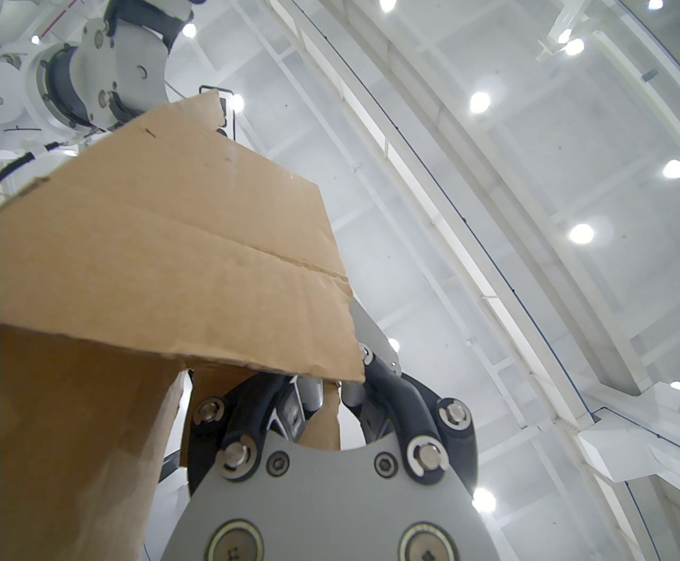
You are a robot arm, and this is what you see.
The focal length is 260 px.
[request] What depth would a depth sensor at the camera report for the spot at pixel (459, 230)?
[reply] 4.12 m
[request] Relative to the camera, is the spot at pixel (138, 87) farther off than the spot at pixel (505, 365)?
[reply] no
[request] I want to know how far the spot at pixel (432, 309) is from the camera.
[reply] 5.22 m
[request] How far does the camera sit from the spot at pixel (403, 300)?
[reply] 5.45 m
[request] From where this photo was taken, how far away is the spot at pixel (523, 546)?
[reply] 4.08 m
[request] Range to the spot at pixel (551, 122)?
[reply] 4.03 m
